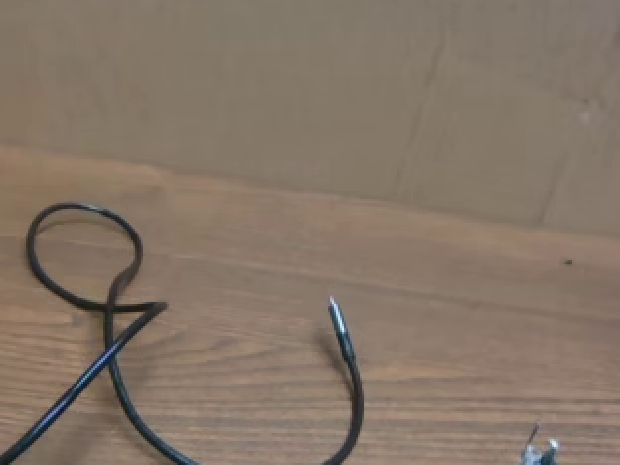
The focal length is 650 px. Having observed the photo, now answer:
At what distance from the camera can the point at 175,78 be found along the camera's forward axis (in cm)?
57.7

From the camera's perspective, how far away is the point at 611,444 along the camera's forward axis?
1.285 ft

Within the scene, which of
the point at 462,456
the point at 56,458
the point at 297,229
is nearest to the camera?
the point at 56,458

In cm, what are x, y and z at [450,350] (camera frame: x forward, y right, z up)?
(44.1, 9.0, -7.8)

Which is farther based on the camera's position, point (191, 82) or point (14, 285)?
point (191, 82)

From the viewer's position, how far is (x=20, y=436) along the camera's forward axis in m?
0.291

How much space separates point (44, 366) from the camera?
33.7cm

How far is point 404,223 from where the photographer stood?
605 mm

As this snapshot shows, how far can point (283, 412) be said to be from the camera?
1.152 ft

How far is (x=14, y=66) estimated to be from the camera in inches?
21.91

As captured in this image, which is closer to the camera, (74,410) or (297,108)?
(74,410)

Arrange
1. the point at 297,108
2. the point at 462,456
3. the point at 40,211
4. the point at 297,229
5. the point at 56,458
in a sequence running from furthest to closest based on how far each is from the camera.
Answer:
the point at 297,108 → the point at 297,229 → the point at 40,211 → the point at 462,456 → the point at 56,458

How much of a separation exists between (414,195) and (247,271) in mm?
237

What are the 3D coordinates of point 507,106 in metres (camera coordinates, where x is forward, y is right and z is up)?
(0.619, 0.174, 0.112)

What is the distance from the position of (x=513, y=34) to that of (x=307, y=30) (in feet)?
0.578

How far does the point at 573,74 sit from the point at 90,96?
1.408 ft

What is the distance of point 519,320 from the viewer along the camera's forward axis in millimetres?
495

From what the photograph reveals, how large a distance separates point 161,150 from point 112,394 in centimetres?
32.1

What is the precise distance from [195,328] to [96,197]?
19.0 centimetres

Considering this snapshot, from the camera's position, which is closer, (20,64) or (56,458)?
(56,458)

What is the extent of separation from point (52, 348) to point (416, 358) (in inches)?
8.89

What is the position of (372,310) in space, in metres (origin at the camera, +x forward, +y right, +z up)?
(0.463, 0.042, -0.055)

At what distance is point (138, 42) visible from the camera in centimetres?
56.0
